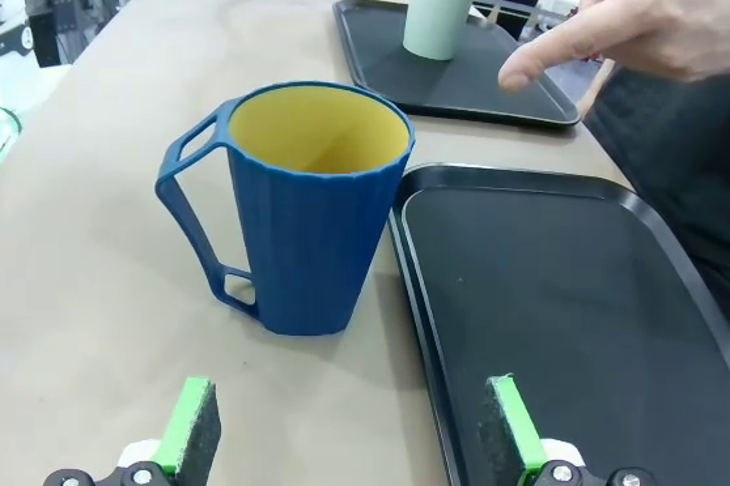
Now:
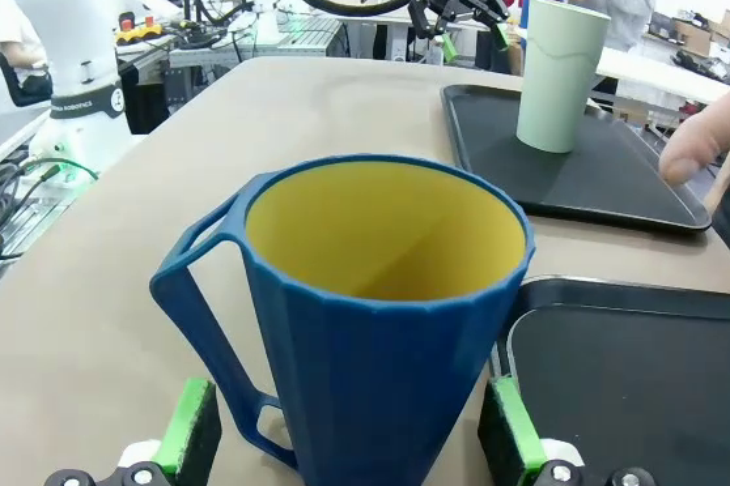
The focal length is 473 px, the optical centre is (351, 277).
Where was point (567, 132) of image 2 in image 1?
[449, 42]
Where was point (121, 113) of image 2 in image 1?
[30, 50]
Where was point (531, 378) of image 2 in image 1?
[424, 240]
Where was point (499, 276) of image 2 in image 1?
[392, 157]
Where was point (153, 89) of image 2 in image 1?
[41, 19]
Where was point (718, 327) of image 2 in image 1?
[581, 202]
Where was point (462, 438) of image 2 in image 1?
[375, 285]
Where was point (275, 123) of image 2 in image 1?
[184, 46]
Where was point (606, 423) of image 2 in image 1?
[485, 271]
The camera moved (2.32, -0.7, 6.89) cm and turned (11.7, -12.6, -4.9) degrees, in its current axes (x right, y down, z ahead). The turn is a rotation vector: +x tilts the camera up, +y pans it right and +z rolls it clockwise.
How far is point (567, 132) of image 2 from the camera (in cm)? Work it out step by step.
Match in image 1: (449, 42)
Lens distortion: too large to triangulate
Depth by eye ≈ 45.6 cm
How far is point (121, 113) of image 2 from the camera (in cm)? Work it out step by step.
Match in image 1: (30, 50)
Lens distortion: too large to triangulate
Depth by eye ≈ 66.3 cm
